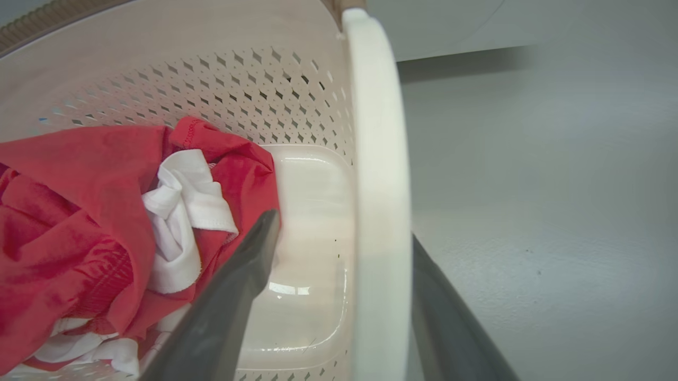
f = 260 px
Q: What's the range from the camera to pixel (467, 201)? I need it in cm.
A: approx. 19.8 cm
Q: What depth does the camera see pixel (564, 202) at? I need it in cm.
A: approx. 18.1 cm
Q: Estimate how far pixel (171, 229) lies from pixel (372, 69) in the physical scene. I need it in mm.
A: approx. 149 mm
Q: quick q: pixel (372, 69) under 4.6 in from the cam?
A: yes
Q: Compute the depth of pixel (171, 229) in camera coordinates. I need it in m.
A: approx. 0.154 m
